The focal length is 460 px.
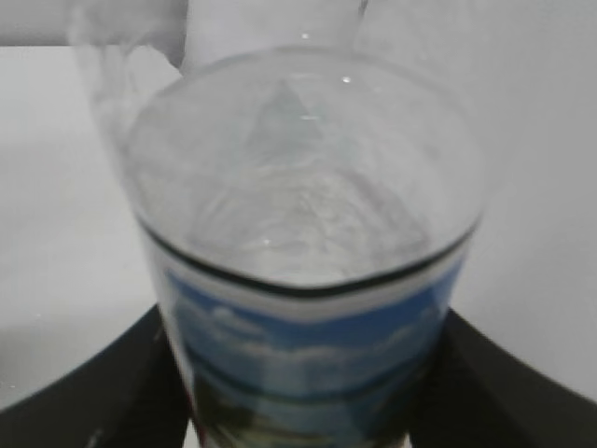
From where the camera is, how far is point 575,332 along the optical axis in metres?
0.276

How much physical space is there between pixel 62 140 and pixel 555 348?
1.563ft

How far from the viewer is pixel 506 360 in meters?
0.079

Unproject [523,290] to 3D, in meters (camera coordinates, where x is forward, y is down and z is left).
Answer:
(0.299, 0.054, -0.144)

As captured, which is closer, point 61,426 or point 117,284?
point 61,426

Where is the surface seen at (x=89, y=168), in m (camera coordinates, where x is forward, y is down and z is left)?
(0.451, -0.038, 0.207)

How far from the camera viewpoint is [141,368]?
0.253 feet

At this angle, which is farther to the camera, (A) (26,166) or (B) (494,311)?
(A) (26,166)

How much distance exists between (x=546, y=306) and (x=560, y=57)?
16.2 centimetres

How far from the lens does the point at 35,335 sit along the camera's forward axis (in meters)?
0.298

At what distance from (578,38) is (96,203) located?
39.1 centimetres

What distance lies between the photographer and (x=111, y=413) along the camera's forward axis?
0.065 metres

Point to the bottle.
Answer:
[309,309]

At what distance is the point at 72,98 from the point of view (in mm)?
556

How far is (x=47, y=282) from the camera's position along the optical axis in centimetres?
33.2

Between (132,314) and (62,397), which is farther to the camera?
(132,314)

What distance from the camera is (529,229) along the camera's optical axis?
30.0cm

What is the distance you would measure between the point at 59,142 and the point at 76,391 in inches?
18.42
